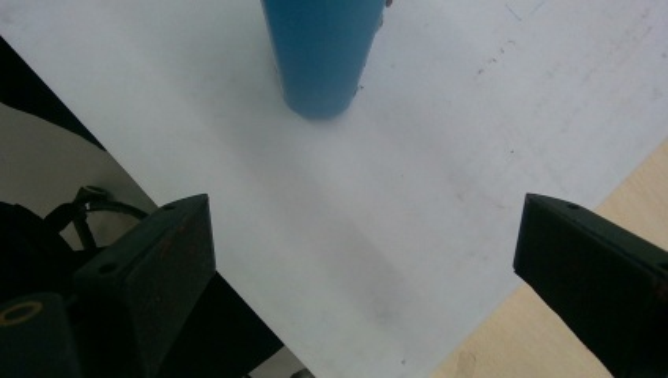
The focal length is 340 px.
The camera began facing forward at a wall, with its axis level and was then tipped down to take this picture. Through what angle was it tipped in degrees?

86

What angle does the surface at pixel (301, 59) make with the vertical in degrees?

2

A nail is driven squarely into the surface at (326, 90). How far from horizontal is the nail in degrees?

1

